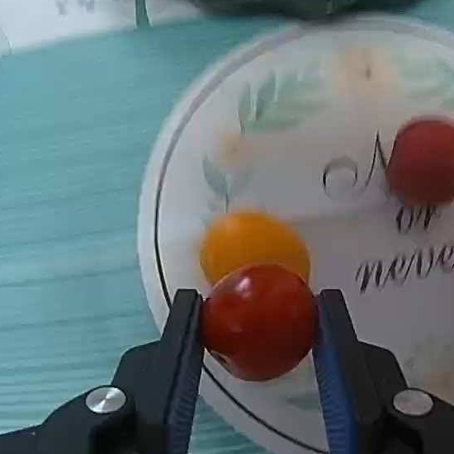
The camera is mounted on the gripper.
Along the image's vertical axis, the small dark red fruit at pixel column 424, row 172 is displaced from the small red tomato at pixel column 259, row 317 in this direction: up.
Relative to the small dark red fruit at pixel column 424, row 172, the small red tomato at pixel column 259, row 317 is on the left in the image.
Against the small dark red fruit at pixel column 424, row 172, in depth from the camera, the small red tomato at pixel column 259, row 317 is closer.
